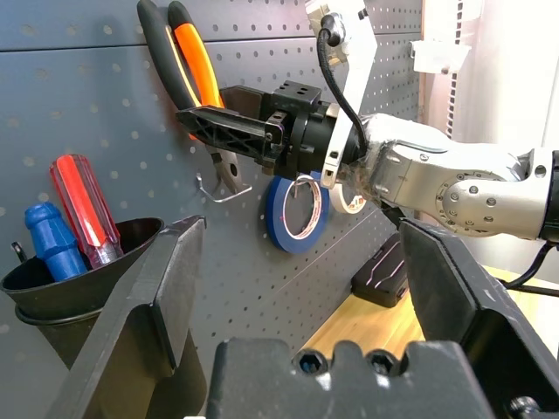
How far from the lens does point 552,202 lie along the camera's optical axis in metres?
0.20

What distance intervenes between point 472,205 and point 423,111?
583 mm

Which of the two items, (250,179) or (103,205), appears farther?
(250,179)

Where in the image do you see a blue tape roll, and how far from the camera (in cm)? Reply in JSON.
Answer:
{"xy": [295, 209], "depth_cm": 43.2}

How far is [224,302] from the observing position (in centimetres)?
36.4

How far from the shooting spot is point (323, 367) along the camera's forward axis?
5.8 cm

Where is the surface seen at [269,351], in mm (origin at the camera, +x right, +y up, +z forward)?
(-1, -25, 60)

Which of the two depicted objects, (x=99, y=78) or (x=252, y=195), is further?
(x=252, y=195)

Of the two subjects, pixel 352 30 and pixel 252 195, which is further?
pixel 252 195

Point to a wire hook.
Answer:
(218, 201)

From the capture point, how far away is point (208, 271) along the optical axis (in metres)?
0.34

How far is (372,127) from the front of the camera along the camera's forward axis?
24.0 cm

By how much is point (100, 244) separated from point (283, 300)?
0.897ft

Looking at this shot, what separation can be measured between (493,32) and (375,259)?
54.0 centimetres

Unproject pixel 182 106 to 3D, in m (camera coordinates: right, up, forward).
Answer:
(-0.072, 0.079, 0.262)

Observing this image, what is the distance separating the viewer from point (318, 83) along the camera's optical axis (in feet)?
1.40

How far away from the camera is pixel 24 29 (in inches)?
8.04

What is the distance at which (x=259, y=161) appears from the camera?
0.26m

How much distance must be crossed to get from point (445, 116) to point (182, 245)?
0.81m
